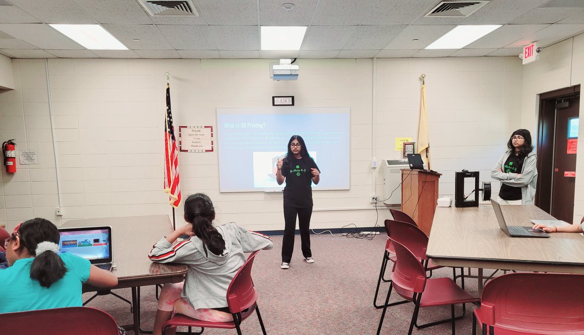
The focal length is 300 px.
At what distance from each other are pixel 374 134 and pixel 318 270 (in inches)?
95.0

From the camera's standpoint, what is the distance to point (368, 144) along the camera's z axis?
4832 millimetres

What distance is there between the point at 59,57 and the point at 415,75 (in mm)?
5299

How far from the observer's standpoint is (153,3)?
2.85 meters

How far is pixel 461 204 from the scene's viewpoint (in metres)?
2.96

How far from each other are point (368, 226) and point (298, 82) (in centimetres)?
257

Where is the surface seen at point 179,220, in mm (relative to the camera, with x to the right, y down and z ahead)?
(-1769, 837, 4758)

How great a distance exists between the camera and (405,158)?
485cm

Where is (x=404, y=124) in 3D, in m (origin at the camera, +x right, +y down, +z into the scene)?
(1.80, -0.68, 4.85)

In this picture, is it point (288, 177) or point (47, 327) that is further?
point (288, 177)

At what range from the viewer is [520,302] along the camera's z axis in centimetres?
129

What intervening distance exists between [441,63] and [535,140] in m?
1.83

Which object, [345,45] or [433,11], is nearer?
[433,11]

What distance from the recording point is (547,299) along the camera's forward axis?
1262 mm

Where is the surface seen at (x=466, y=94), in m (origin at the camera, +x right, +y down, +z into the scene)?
(2.78, -1.16, 4.81)

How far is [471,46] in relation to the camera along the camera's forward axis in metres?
4.27

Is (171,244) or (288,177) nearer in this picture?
(171,244)

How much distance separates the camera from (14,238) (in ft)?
4.34

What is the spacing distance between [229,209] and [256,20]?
9.04 ft

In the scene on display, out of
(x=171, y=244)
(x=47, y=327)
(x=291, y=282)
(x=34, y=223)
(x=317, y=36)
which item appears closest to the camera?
(x=47, y=327)

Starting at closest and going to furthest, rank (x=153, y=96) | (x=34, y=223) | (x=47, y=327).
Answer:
(x=47, y=327) → (x=34, y=223) → (x=153, y=96)

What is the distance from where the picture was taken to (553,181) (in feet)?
14.6

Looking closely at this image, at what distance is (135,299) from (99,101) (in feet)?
11.8
